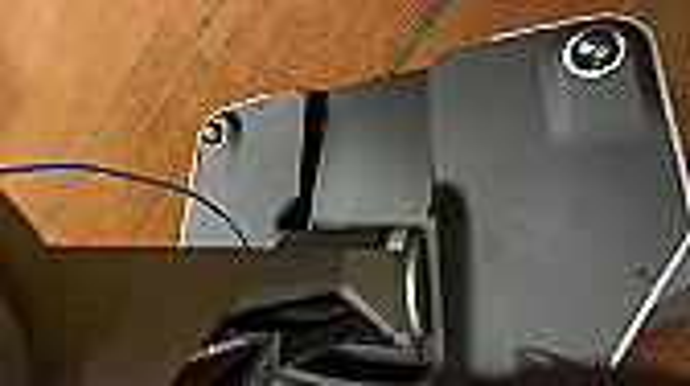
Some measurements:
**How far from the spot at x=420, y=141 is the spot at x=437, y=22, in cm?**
Somewhere around 40.5 cm.

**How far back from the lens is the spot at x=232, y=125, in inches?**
Around 24.1 in.

